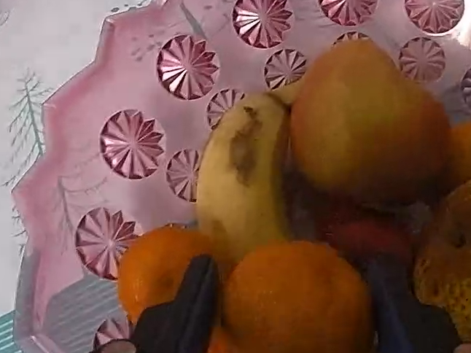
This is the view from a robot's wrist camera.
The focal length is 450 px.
To stop the apple from being pushed sideways into the banana, which side of the apple should a stopper go on, left or right, as the camera sees it?
A: right
B: left
=> B
Which way could the banana slide in the image and risk hitting the apple, right or left?
A: left
B: right
=> B
After rotating the image 180 degrees, would the banana be shown lower than the tangerine at (297, 318)?
A: yes
B: no
=> A
First claim: the apple is nearer the camera than the tangerine at (297, 318). Second claim: the tangerine at (297, 318) is nearer the camera than the apple. Which is false, the first claim or the second claim?
A: the first claim
B: the second claim
=> A
Starting at the camera, which would the arm touch after the shorter straight move, the tangerine at (297, 318) or the banana?
A: the tangerine
B: the banana
=> A
